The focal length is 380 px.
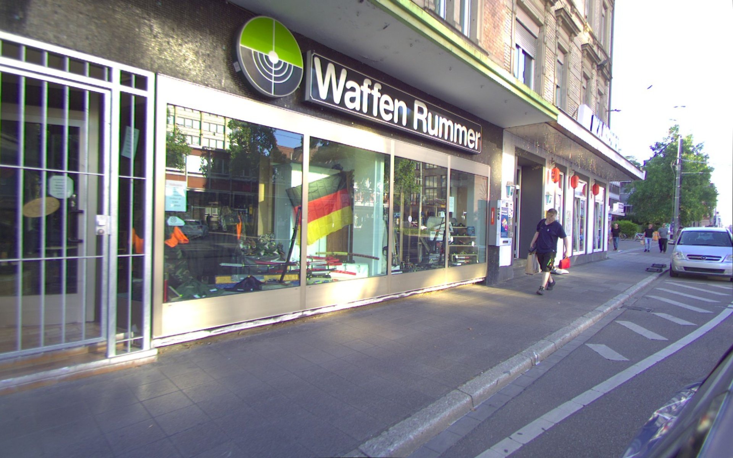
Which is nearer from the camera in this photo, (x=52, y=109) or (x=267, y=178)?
(x=52, y=109)

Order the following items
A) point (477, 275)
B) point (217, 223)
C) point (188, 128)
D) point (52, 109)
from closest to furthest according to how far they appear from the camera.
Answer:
point (52, 109) < point (217, 223) < point (477, 275) < point (188, 128)

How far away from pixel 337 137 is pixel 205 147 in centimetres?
774

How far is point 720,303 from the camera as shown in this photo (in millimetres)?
7523

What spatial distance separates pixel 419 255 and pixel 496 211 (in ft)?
6.69

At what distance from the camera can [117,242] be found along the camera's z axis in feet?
11.2

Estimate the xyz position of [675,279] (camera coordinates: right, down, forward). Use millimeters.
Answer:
(9120, 1546, 11010)

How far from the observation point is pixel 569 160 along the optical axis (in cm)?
1320

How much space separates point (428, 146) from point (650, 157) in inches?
2638

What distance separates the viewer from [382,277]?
604 cm

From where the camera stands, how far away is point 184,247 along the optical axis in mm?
5218

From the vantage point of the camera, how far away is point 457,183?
9.36 meters

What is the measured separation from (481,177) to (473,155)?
102cm

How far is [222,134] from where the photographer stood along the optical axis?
9.80 metres

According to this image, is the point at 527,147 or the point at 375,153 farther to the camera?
the point at 527,147

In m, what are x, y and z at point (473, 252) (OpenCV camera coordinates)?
(2.67, 0.65, 9.04)

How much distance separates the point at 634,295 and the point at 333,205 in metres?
7.07

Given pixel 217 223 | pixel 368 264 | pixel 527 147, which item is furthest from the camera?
pixel 527 147

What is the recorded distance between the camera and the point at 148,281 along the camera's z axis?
361 cm

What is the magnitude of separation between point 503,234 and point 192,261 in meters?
6.60

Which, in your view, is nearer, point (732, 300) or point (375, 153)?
point (375, 153)

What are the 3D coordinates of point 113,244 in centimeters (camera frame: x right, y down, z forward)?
(-223, 17, 341)

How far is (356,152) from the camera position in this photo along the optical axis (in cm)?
649
